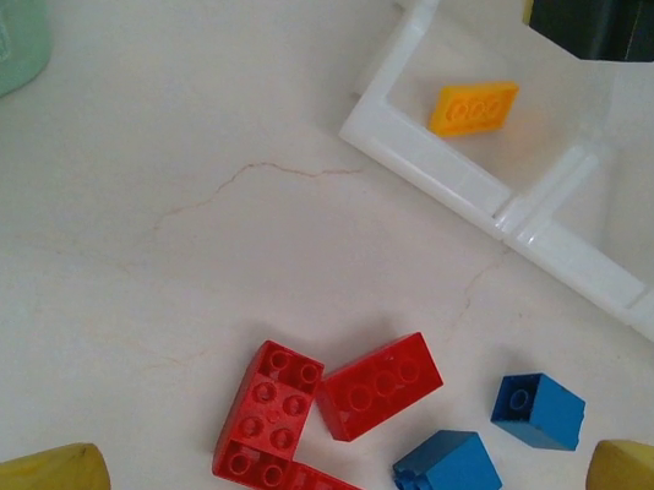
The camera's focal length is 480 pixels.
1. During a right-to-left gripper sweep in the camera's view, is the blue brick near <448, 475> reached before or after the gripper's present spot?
before
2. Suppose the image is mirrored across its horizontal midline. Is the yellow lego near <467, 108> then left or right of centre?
right
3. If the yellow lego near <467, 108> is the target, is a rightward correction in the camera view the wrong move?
no
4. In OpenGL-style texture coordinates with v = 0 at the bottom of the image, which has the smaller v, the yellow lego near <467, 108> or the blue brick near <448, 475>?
the blue brick
